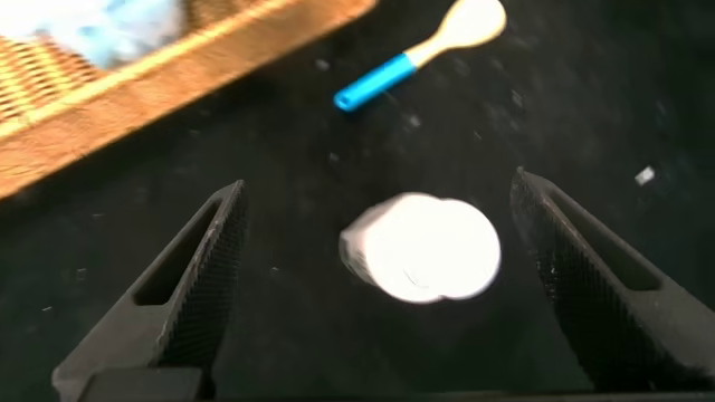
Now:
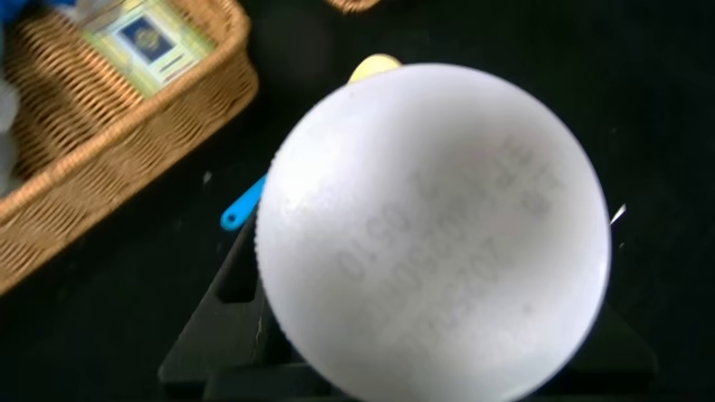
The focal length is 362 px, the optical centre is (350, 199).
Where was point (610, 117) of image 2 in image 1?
[662, 97]
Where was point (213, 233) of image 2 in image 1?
[324, 112]
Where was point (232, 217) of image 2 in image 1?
[346, 99]
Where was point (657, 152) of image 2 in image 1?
[692, 135]
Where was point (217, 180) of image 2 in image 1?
[331, 70]
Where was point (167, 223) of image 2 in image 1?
[286, 96]
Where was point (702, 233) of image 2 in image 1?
[707, 209]
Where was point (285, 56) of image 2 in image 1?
out of view
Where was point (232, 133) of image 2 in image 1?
[349, 33]
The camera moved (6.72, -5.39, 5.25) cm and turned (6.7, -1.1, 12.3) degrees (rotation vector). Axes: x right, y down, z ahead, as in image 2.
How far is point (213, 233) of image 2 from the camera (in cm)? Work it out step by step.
In image 1: (324, 112)
Lens distortion: small
With the camera's turn undone = (324, 112) rotated by (-6.7, 1.1, -12.3) degrees = (318, 162)
Shift in x = 318 - 213 = 105 px
Pixels from centre = 318 - 350 = -32 px
Depth = (focal length * move right - pixels from centre * move ahead) / shift = (362 * 6.72 - (-32) * 5.25) / 105 = (2432.64 - (-168)) / 105 = 2600.64 / 105 = 24.8 cm
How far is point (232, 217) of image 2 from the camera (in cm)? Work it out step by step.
In image 1: (346, 99)
Lens distortion: small
With the camera's turn undone = (346, 99) rotated by (-6.7, 1.1, -12.3) degrees = (337, 145)
Shift in x = 337 - 232 = 105 px
Pixels from centre = 337 - 350 = -13 px
Depth = (focal length * move right - pixels from centre * move ahead) / shift = (362 * 6.72 - (-13) * 5.25) / 105 = (2432.64 - (-68.25)) / 105 = 2500.89 / 105 = 23.8 cm
